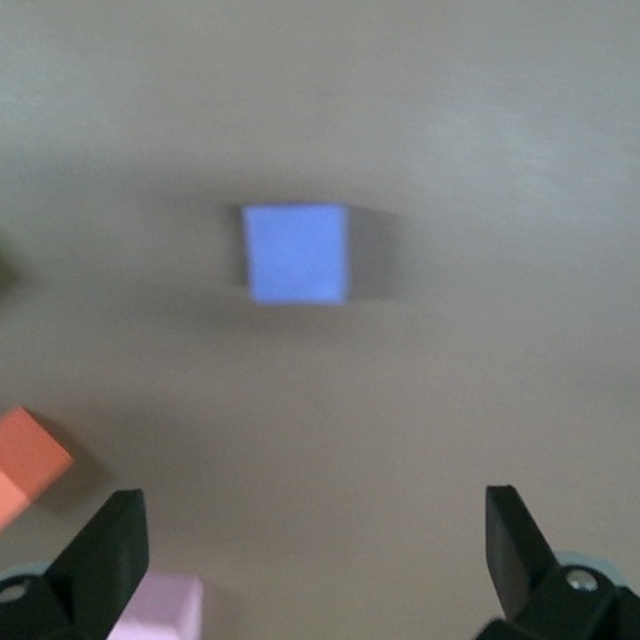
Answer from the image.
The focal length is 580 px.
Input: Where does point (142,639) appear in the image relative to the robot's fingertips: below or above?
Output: Below
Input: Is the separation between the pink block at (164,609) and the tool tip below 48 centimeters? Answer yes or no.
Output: Yes
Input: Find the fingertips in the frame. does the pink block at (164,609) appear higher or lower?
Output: Lower
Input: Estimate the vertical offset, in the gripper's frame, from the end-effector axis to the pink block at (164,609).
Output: 22.7 centimeters down
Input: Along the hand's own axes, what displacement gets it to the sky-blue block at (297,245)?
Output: 2.4 centimeters left, 6.0 centimeters up and 21.1 centimeters forward
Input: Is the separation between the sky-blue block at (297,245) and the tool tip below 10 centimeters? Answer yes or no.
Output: No
